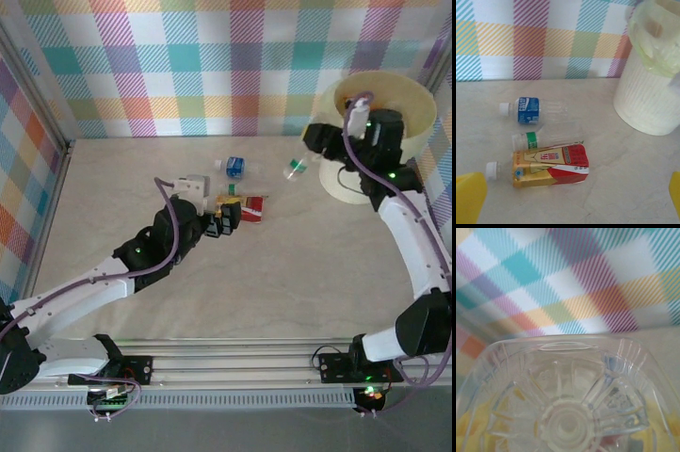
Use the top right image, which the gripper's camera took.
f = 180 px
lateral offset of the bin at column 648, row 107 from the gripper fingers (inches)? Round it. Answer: The lateral shift required before the jaws line up with the bin at column 648, row 107 is 7 inches right.
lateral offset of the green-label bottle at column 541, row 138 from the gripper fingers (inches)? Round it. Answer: The lateral shift required before the jaws line up with the green-label bottle at column 541, row 138 is 3 inches left.
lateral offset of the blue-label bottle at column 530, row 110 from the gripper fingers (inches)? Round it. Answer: The lateral shift required before the jaws line up with the blue-label bottle at column 530, row 110 is 4 inches left.
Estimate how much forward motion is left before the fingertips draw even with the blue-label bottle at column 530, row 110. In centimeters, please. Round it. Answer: Only counting the approach direction, the blue-label bottle at column 530, row 110 is forward of the fingertip plane by 31 centimeters.
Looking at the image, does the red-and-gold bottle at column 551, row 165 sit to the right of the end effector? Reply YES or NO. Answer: NO
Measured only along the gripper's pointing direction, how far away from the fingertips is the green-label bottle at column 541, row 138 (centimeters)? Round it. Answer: Moving straight along its axis, the tool tip reaches the level of the green-label bottle at column 541, row 138 after 25 centimeters.
